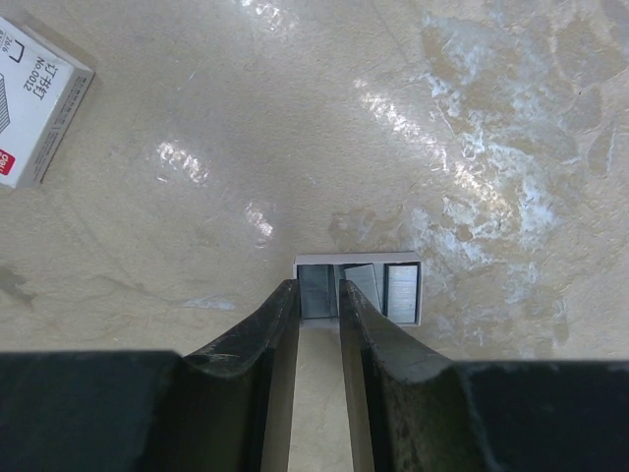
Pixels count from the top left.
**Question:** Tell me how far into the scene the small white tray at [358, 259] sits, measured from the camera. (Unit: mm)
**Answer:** 163 mm

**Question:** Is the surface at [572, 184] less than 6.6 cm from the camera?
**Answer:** No

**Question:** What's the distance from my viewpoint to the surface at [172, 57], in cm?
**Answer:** 15.0 cm

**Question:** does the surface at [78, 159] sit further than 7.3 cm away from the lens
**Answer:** Yes

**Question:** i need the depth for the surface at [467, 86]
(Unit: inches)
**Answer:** 6.0 in

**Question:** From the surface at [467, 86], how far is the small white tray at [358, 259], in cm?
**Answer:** 8.2 cm

